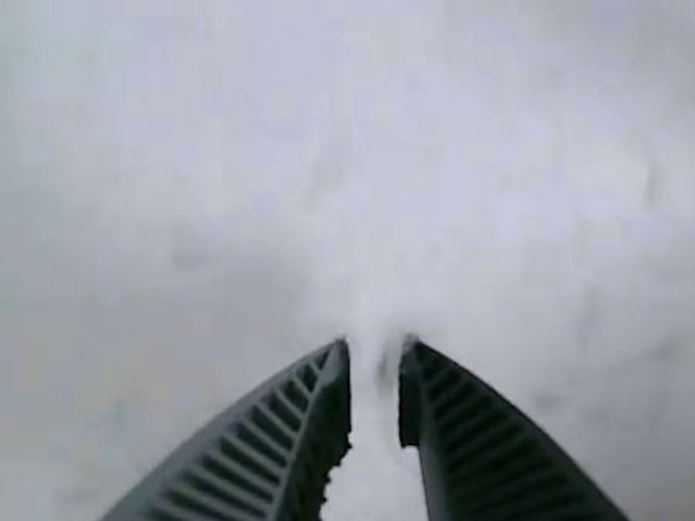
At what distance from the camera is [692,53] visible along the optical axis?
163mm

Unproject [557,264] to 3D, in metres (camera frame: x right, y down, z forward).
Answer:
(0.049, 0.001, 0.160)

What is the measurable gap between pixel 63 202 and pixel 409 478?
10.4 centimetres

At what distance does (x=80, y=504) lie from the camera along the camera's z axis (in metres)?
0.16

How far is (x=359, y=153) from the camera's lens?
0.17 m

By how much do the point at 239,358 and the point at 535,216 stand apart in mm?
77

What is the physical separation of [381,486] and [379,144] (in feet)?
0.26

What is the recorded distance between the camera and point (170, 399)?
0.17 meters

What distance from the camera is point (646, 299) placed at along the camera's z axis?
15.8 cm

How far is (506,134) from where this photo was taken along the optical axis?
16.5 centimetres

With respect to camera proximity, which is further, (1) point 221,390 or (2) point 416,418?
(1) point 221,390

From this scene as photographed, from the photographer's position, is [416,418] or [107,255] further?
[107,255]

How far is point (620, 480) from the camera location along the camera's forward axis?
15.4 cm

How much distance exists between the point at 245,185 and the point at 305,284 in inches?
1.11

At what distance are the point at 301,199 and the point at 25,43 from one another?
0.262 ft

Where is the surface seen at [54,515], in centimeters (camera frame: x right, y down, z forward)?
(-6.6, 5.7, 16.4)

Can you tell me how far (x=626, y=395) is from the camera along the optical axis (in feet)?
0.51

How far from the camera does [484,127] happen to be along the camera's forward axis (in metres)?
0.17

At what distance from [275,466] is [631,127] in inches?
4.61

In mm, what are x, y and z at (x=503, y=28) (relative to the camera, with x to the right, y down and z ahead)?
(38, -57, 168)
